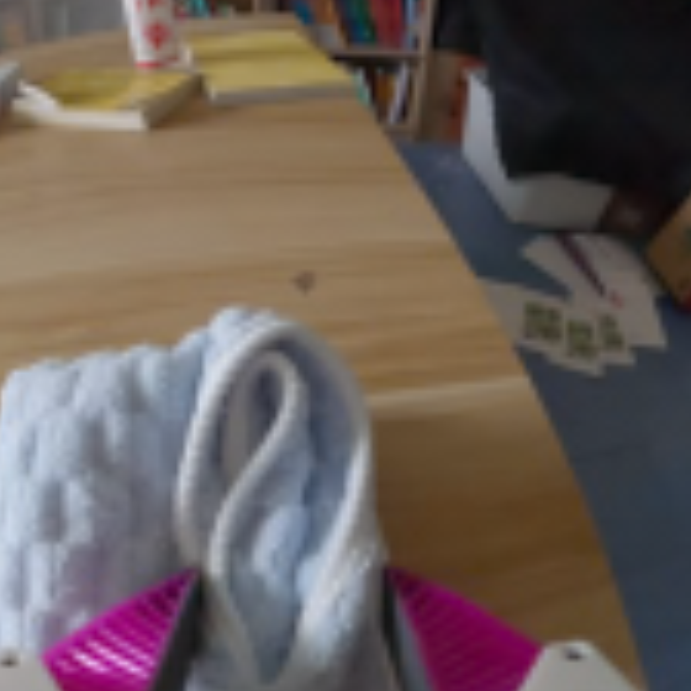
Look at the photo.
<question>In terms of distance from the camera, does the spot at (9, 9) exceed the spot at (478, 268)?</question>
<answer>No</answer>
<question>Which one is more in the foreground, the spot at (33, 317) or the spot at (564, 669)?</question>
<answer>It's the spot at (564, 669).</answer>
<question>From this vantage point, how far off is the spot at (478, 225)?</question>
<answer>1.75m or so.</answer>
